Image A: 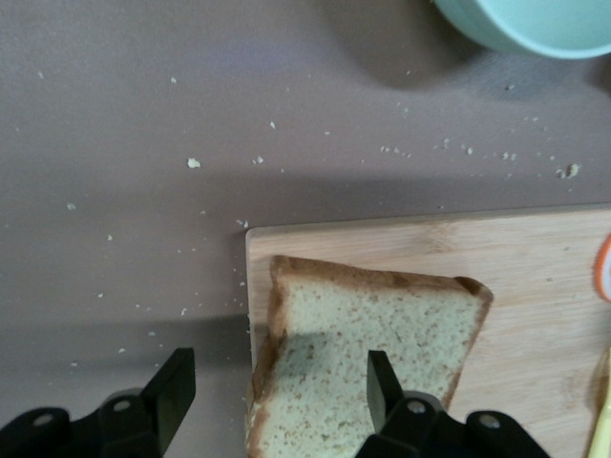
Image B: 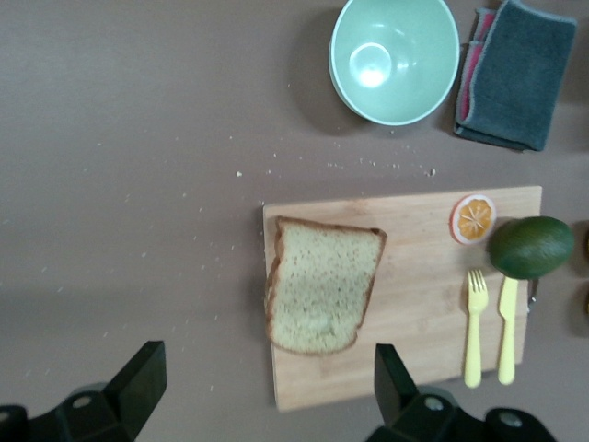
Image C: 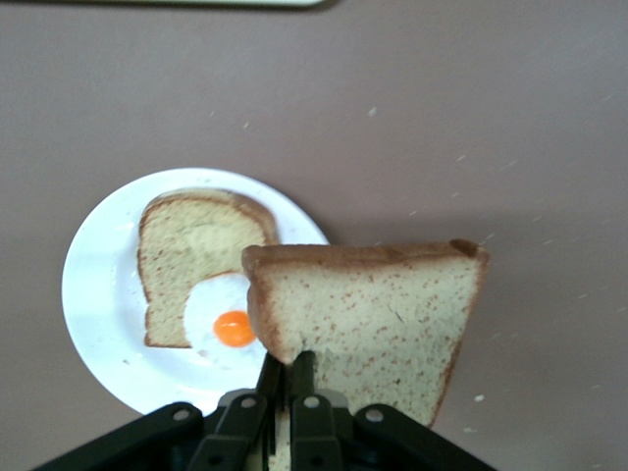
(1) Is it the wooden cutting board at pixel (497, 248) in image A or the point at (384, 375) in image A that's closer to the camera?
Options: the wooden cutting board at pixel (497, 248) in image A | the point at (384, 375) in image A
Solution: the point at (384, 375) in image A
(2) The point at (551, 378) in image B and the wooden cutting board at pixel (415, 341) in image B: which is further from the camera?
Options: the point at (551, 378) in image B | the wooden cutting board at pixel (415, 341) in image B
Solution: the point at (551, 378) in image B
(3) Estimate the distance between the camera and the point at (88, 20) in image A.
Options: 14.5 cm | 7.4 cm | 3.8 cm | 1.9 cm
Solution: 14.5 cm
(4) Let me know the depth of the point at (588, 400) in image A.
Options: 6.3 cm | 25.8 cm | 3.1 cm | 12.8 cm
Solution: 25.8 cm
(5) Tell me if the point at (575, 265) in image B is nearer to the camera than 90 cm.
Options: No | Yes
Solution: Yes
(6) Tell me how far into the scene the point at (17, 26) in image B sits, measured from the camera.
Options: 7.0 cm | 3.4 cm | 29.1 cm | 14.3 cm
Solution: 29.1 cm
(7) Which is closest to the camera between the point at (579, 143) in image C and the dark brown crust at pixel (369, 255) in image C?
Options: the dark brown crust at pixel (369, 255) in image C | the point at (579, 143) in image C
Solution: the dark brown crust at pixel (369, 255) in image C
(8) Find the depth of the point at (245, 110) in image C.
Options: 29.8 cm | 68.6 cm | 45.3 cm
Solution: 29.8 cm
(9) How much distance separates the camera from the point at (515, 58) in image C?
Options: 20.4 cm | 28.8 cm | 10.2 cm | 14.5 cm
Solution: 28.8 cm
